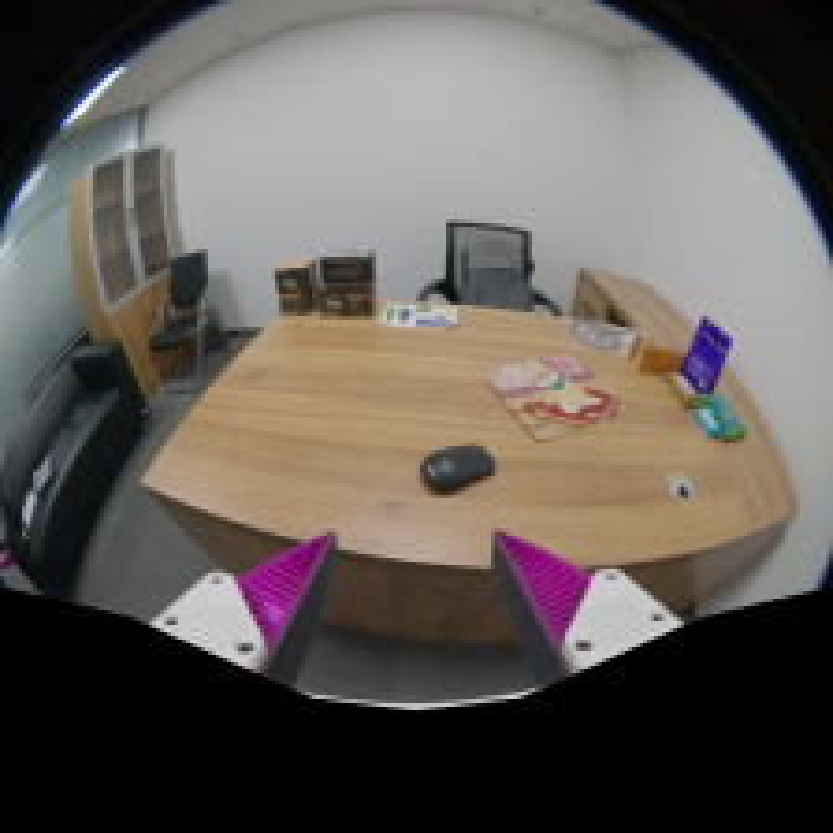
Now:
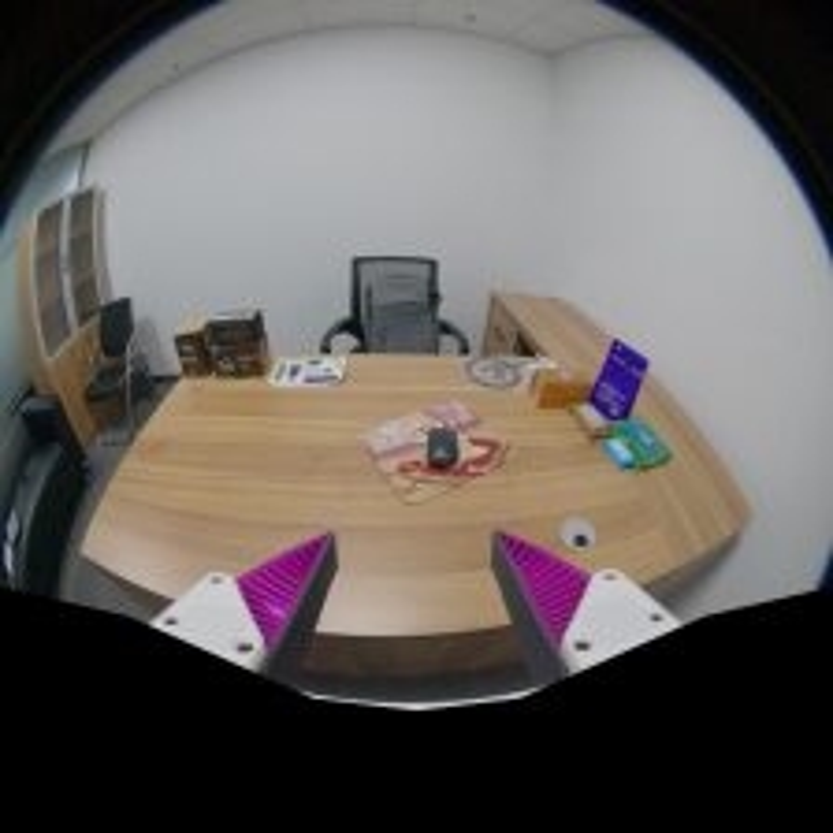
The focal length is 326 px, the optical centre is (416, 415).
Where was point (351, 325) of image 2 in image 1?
[444, 287]
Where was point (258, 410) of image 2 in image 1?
[371, 346]
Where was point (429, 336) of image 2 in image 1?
[523, 303]
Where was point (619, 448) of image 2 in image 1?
[707, 417]
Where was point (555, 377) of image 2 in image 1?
[654, 344]
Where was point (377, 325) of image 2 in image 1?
[473, 287]
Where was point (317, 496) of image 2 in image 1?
[445, 426]
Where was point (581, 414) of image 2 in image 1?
[676, 382]
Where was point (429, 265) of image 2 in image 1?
[522, 236]
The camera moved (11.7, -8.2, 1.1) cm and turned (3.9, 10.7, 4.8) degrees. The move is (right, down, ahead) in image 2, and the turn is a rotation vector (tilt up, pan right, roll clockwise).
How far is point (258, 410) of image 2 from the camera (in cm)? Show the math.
In image 1: (371, 346)
Lens distortion: too large to triangulate
Estimated depth ~ 69.0 cm
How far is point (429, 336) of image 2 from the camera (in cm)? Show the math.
In image 1: (523, 303)
Lens distortion: too large to triangulate
Estimated depth ~ 142.9 cm
